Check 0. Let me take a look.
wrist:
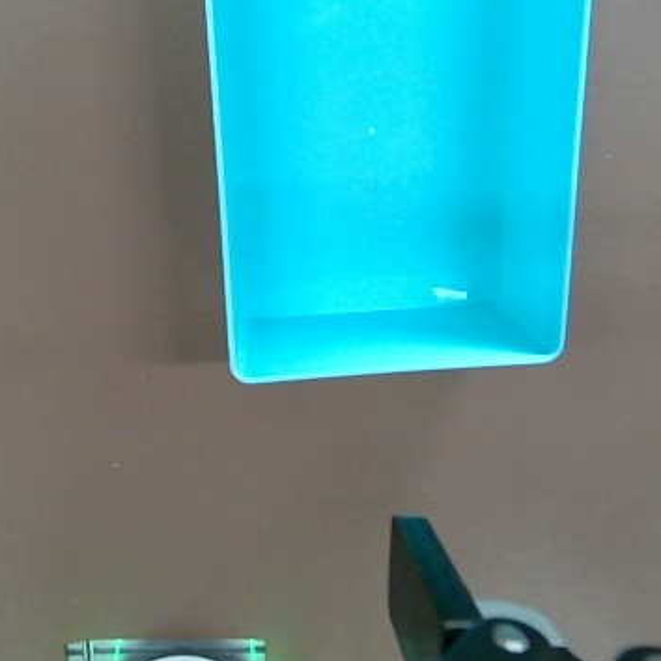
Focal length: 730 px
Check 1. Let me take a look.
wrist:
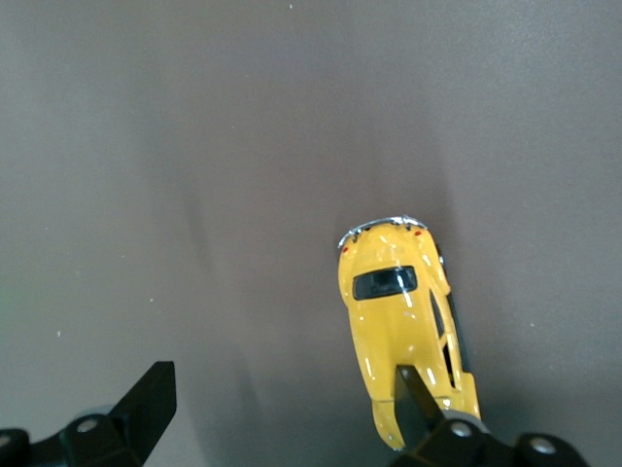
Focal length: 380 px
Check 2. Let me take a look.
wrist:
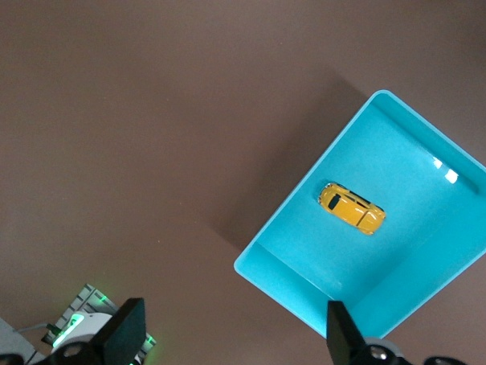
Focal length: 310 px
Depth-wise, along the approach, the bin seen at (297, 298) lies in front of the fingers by 316 millimetres.
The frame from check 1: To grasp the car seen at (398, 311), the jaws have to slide right.
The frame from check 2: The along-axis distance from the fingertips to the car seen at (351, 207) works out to 310 millimetres.
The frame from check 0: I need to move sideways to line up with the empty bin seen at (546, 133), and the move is 238 millimetres to the right.
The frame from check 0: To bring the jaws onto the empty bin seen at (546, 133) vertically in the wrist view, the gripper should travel 114 millimetres up.
